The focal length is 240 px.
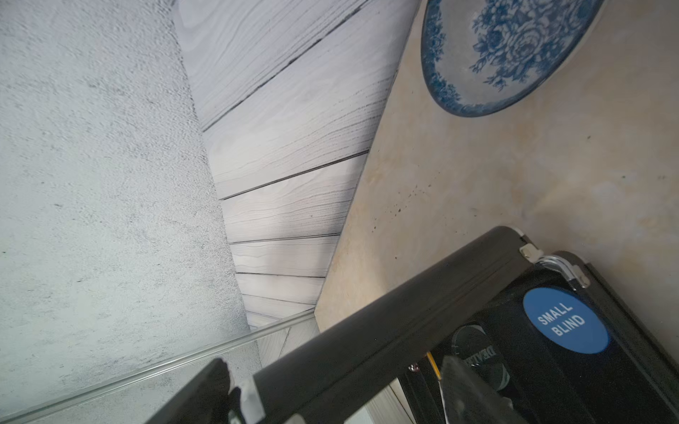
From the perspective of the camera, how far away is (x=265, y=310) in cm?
78.4

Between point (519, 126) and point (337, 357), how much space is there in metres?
0.21

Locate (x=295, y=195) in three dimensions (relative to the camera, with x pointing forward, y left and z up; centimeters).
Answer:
(44.3, 8.2, 2.6)

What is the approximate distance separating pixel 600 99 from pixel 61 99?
1.483ft

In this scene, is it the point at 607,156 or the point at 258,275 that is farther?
the point at 258,275

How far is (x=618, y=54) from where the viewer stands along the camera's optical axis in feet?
0.47

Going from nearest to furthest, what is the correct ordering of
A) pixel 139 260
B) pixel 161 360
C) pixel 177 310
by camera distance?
pixel 139 260 → pixel 177 310 → pixel 161 360

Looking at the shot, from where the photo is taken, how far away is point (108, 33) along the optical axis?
0.746 feet

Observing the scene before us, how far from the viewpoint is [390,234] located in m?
0.38

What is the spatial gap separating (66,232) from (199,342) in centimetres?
55.3

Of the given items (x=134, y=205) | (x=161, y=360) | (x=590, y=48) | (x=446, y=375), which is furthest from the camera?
(x=161, y=360)

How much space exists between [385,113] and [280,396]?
1.083 feet

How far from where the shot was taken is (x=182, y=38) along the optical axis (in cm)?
24.7

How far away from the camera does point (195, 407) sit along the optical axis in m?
0.07

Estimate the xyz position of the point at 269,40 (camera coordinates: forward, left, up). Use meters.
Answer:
(0.264, 0.075, 0.170)

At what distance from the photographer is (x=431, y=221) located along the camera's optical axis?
0.978 ft

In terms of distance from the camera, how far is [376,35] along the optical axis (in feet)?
0.93

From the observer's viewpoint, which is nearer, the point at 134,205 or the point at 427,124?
the point at 427,124

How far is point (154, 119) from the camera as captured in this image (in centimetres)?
29.0

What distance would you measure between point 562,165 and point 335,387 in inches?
8.07

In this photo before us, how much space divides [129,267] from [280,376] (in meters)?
0.50

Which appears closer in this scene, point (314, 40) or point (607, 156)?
point (607, 156)

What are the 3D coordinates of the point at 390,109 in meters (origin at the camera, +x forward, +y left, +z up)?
(0.332, -0.070, 0.128)
